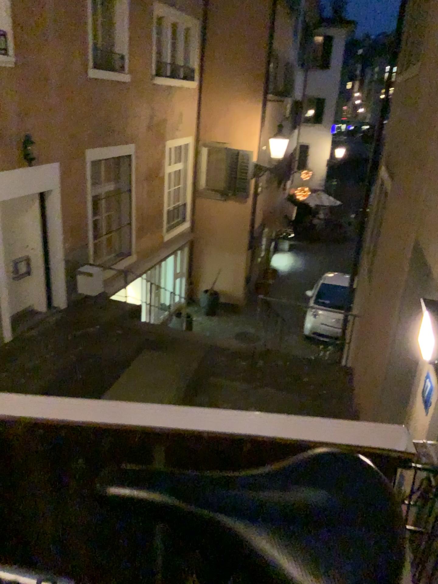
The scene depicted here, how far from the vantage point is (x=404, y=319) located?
3.64m

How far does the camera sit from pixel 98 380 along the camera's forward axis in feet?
14.9

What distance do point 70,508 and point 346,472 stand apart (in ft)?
1.95

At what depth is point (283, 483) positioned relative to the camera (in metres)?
0.45

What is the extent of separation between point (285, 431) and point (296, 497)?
29 centimetres

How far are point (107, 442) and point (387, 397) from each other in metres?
3.61

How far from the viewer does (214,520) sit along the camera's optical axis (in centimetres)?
43

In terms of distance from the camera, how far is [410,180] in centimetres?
369

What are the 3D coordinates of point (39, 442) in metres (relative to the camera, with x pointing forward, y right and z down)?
(0.78, -0.29, 0.25)

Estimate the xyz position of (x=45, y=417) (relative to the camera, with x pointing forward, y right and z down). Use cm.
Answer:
(71, -25, 19)

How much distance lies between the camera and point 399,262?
3686mm

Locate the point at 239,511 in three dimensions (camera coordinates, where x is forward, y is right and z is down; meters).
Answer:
(0.41, 0.02, 0.19)

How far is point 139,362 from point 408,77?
364 cm

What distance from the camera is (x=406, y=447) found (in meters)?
0.71

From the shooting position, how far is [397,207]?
3998 millimetres

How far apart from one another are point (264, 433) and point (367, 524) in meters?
0.32

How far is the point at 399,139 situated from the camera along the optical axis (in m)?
4.20
